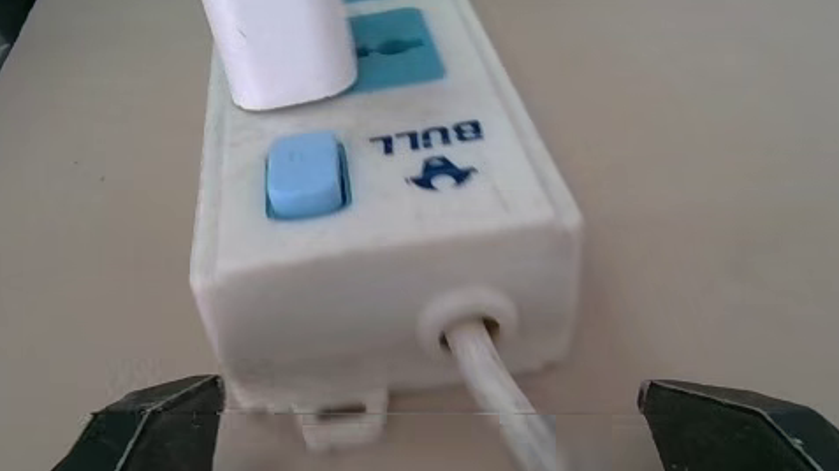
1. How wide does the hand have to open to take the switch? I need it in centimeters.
about 1.3 cm
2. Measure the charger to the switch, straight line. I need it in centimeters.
about 3.5 cm
